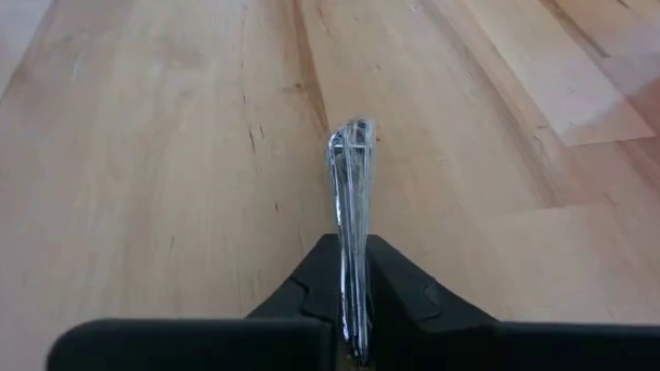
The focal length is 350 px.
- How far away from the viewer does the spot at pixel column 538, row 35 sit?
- 16.1 cm
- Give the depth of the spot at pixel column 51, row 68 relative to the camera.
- 14.0 cm
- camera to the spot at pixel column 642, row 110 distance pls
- 13.6 cm
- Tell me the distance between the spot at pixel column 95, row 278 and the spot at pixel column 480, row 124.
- 13.4 cm
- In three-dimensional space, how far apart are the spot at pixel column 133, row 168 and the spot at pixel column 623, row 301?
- 15.1 cm
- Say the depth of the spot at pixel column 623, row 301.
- 9.7 cm
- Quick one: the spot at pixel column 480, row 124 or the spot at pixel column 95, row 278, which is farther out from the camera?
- the spot at pixel column 480, row 124
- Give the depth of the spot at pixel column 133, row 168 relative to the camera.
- 11.4 cm
